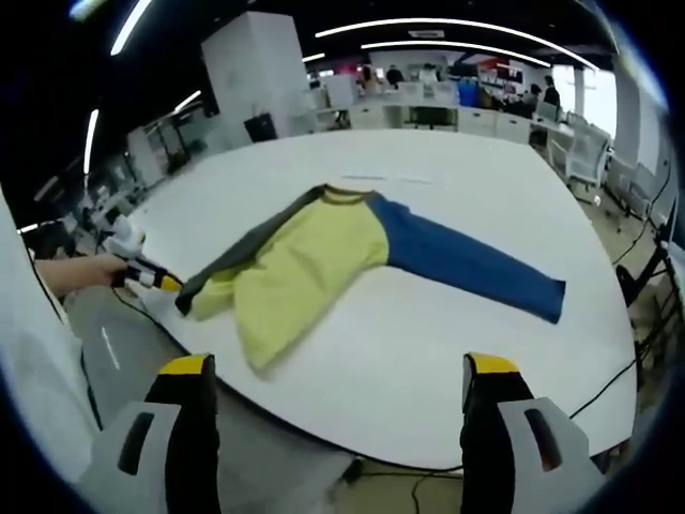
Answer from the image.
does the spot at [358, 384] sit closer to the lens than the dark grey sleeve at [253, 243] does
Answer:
yes
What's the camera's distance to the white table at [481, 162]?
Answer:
58.8cm
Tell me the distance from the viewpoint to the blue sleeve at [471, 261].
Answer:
31.3cm
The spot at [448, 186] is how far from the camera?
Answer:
49.4cm
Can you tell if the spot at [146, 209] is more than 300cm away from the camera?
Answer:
no
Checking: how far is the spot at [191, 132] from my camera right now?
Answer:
376.2cm
